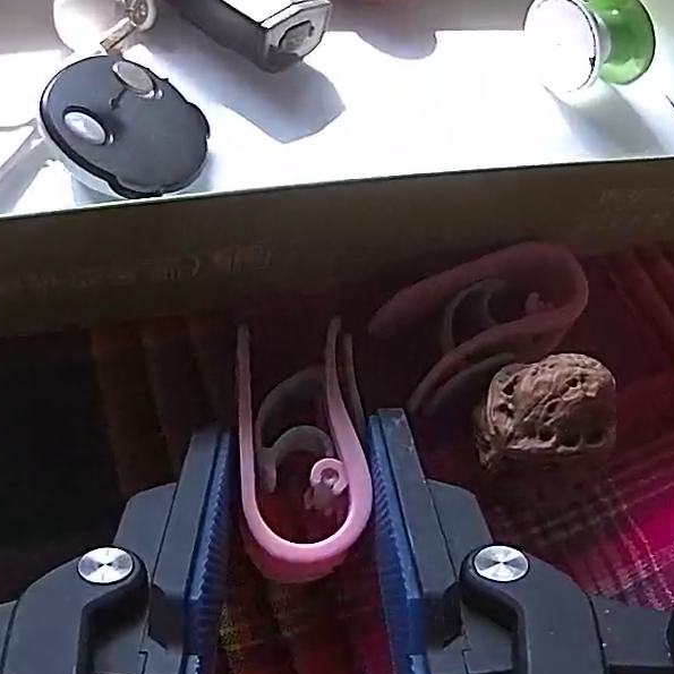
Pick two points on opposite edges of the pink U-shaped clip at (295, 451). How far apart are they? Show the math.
Actual span ≈ 2.0 cm
Edge pixels: (239, 456), (362, 447)
Apparent span = √((362 - 239)² + (456 - 447)²) = 123 px
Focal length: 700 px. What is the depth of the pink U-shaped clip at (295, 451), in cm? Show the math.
Depth = focal length · actual span / apparent span = 700 · 2.0 / 123 = 11.4 cm
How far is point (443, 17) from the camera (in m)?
0.232
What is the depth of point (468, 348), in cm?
13.0
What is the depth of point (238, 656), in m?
0.105
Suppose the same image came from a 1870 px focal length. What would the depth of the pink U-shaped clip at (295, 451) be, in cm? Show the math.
Depth = focal length · actual span / apparent span = 1870 · 2.0 / 123 = 30.4 cm
